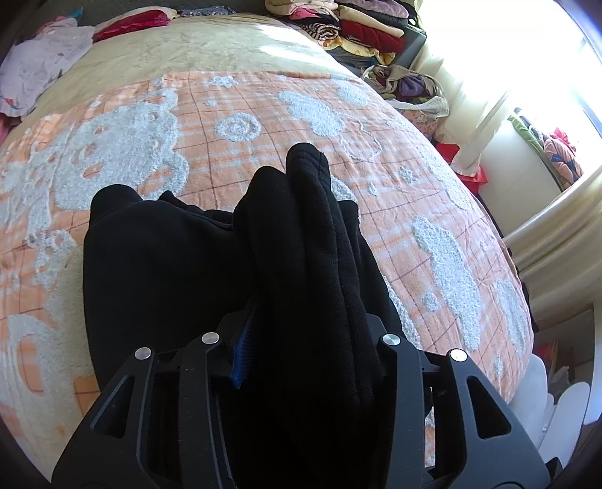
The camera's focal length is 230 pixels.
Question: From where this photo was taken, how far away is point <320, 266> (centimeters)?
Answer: Looks like 8.9 centimeters.

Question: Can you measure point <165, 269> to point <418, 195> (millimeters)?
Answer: They're about 317 millimeters apart.

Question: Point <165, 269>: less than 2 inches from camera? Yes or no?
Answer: no

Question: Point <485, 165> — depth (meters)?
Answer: Looks like 1.065 meters.

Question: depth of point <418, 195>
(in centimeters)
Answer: 29.8 centimeters or so.

